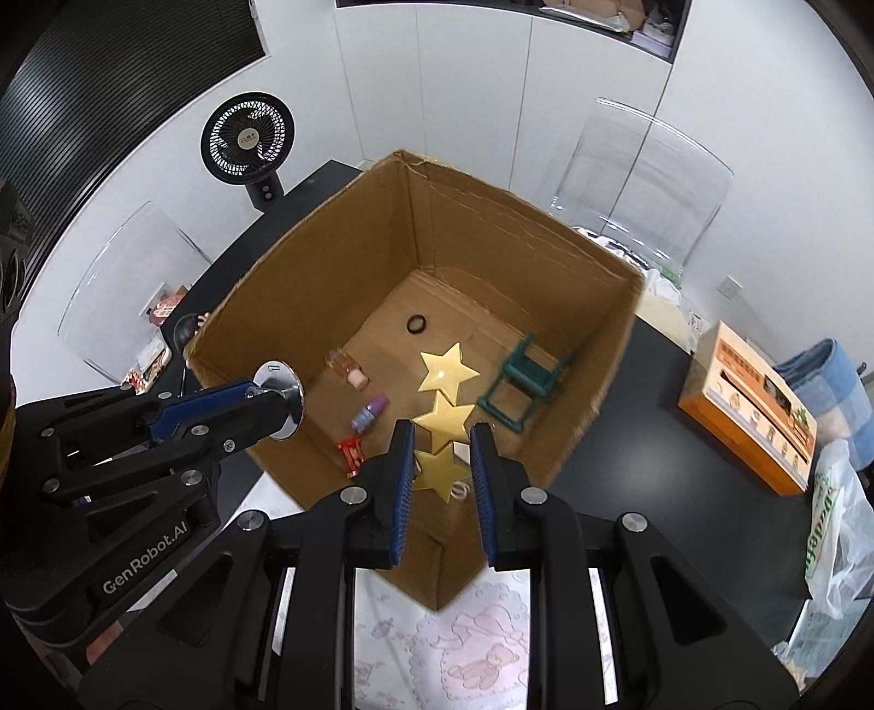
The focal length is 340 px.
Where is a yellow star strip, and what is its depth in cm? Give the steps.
Location: (447, 373)
Opposite edges: (447, 399), (450, 348)
Size in the image = √((450 - 447)² + (399 - 348)²) = 51 px
True size ≈ 2.0 cm
Distance = focal length × true size / size in the image = 340 × 2.0 / 51 = 13.3 cm
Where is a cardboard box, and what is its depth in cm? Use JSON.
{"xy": [414, 235], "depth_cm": 43.4}
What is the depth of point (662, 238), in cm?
81.7
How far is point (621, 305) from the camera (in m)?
0.270
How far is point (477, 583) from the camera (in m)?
0.335
